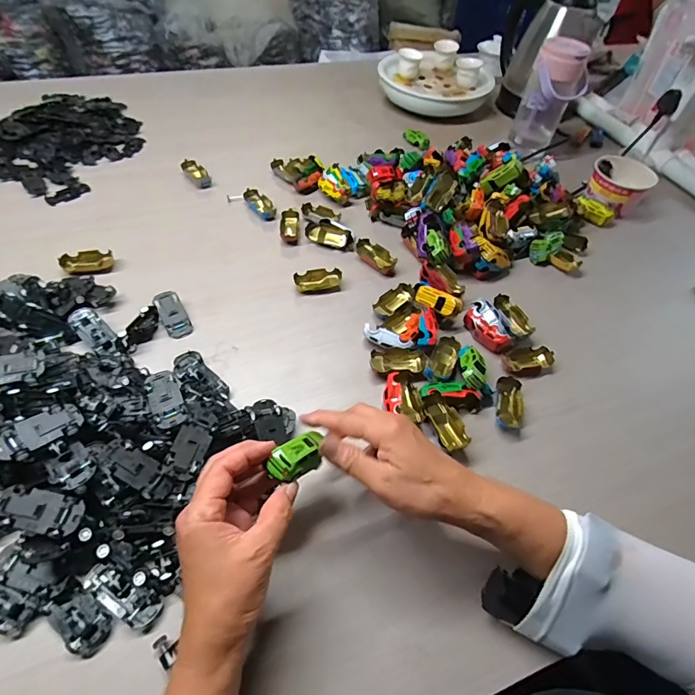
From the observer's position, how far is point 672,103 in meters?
0.730

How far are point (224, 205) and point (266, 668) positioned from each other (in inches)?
23.95

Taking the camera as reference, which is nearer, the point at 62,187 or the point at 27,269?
the point at 27,269

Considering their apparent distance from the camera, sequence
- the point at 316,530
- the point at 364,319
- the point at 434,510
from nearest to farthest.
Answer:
the point at 434,510 → the point at 316,530 → the point at 364,319

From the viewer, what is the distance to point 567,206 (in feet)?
2.093

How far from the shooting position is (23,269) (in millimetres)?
554

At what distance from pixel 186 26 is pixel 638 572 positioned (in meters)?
2.383

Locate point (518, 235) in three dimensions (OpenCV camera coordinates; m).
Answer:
(0.254, -0.168, 0.624)

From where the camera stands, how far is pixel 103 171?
0.698m

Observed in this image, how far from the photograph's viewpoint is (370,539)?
39.3 cm

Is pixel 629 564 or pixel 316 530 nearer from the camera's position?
pixel 629 564

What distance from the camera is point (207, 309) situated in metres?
0.545

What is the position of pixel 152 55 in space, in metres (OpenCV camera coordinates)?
(-0.863, -1.294, 1.856)

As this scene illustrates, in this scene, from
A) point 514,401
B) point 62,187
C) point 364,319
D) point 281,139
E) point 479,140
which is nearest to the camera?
point 514,401

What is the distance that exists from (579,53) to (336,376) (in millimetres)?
678

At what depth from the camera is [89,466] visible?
355 mm

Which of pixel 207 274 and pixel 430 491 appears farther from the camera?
pixel 207 274

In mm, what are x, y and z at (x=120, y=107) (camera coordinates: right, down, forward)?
(-448, -474, 826)

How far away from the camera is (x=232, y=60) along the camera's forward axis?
192.6 cm

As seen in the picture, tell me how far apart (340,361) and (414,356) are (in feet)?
0.293

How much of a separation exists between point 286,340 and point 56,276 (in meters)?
0.313

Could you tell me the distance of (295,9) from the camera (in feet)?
6.770

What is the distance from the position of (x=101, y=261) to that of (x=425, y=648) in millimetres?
580
